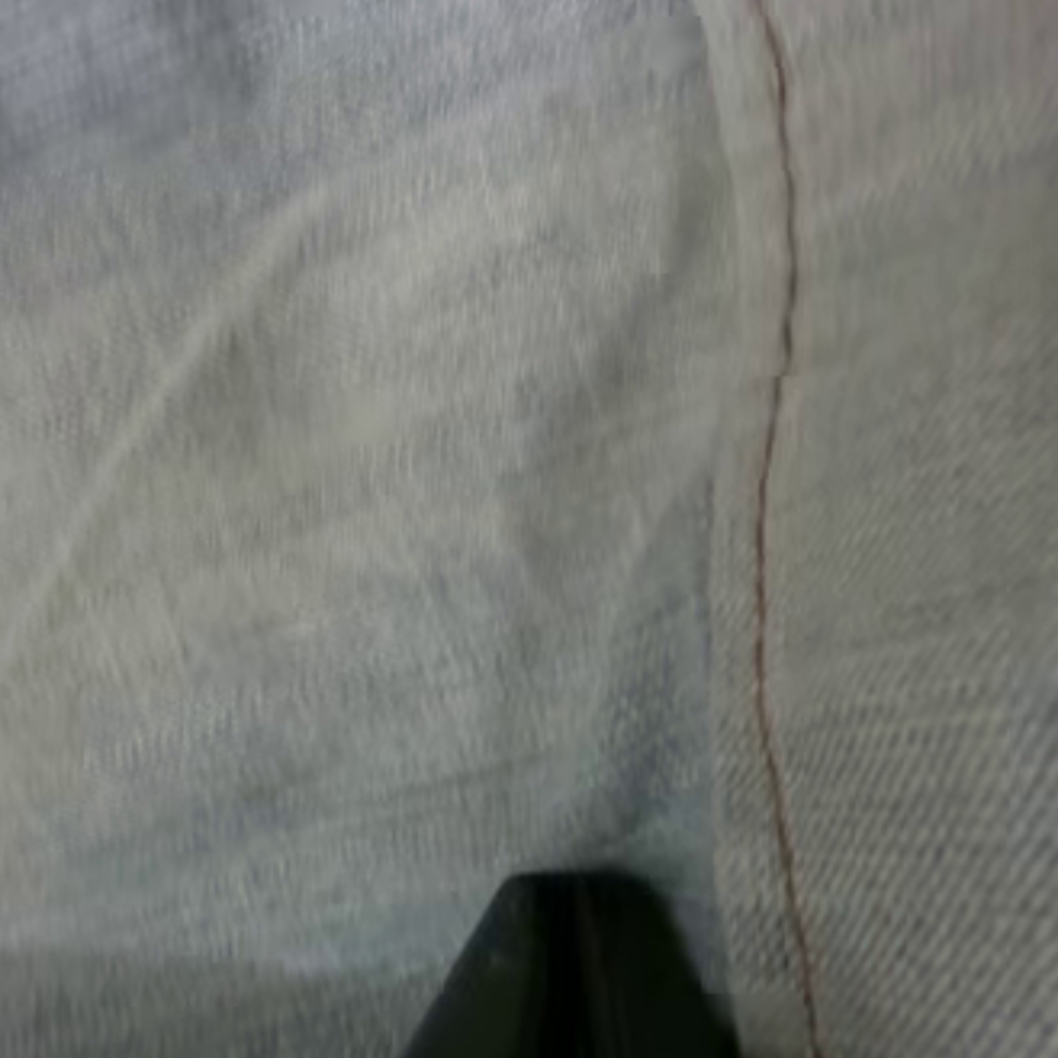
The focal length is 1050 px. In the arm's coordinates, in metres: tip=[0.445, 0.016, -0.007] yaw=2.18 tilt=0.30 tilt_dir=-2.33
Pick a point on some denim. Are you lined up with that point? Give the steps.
Denim: pixel (213, 384)
Going straight down, the gripper lands at: (589, 900)
Offset right in the image ≈ -0.034 m
Offset up in the image ≈ 0.048 m
Image right, in the arm's axes = (cos(yaw), sin(yaw)) = (cos(2.18), sin(2.18)) = (-0.572, 0.820)
Image up, in the arm's axes = (-sin(yaw), cos(yaw)) = (-0.820, -0.572)
Move = offset right × image right + offset up × image up = -0.034 × (-0.572, 0.820) + 0.048 × (-0.820, -0.572) = (-0.020, -0.055) m
Goal = tip + move = (0.445, 0.016) + (-0.020, -0.055) = (0.425, -0.039) m
Distance to move = √((-0.020)² + (-0.055)²) = 0.059 m
Lined up (within 0.02 m)? 0.059 ≥ 0.02, so no
